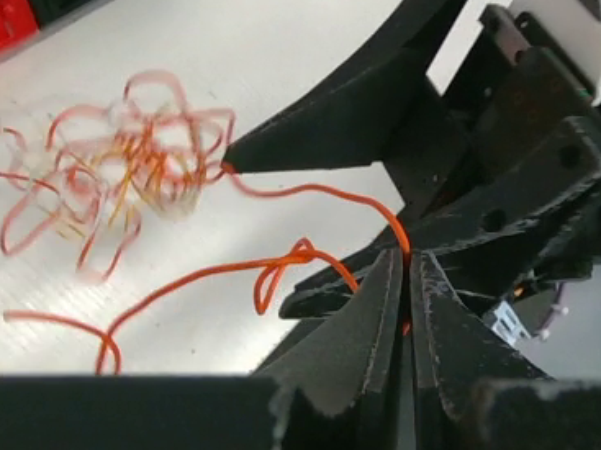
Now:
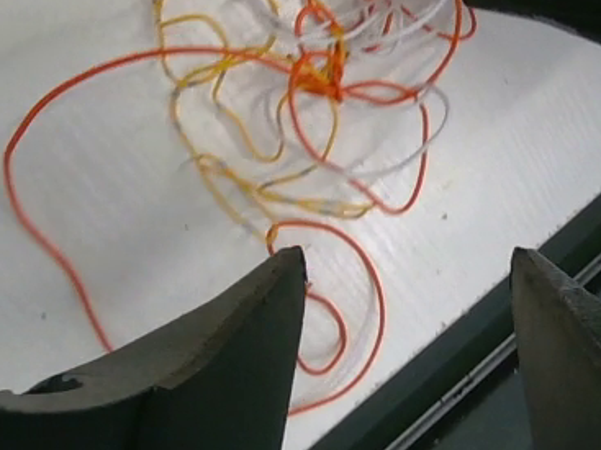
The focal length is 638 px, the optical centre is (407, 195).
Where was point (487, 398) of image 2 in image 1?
out of view
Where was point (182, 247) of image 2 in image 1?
hidden
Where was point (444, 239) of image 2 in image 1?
[193, 363]
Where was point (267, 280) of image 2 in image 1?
on the gripper
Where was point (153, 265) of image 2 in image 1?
out of view
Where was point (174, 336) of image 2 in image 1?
on the gripper
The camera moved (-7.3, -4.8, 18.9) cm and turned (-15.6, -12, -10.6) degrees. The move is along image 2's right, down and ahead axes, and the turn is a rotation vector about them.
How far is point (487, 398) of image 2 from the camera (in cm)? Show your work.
In image 1: out of view, so can't triangulate
Depth by eye ≈ 28.8 cm
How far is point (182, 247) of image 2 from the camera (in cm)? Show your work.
In image 1: hidden, so can't triangulate
Depth by eye ≈ 22.8 cm
